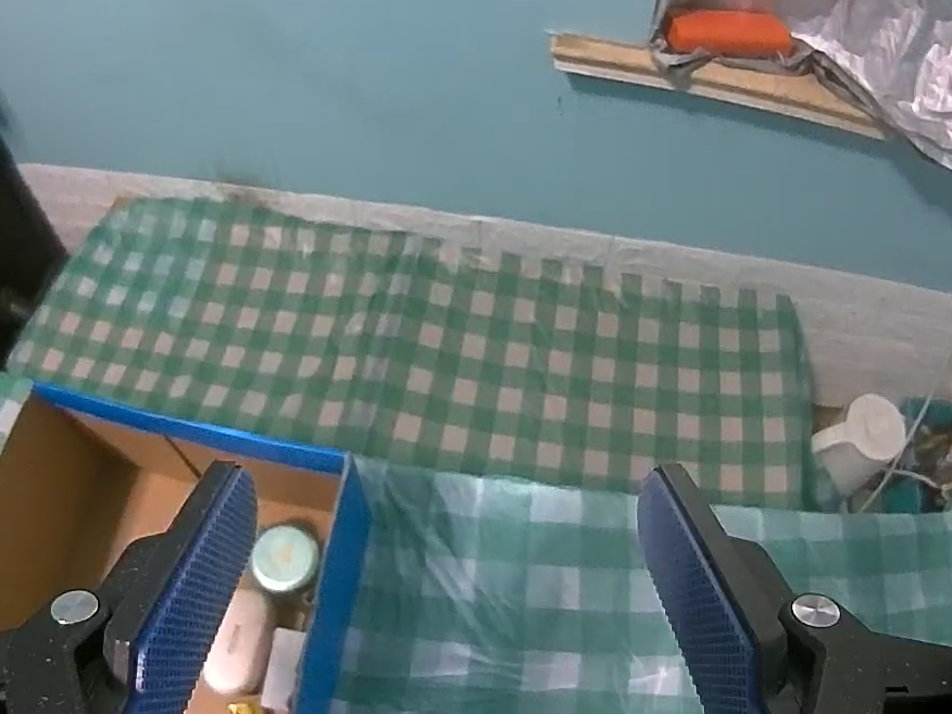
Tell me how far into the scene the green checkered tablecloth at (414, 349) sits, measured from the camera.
88.9 cm
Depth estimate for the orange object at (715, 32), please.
65.2 cm
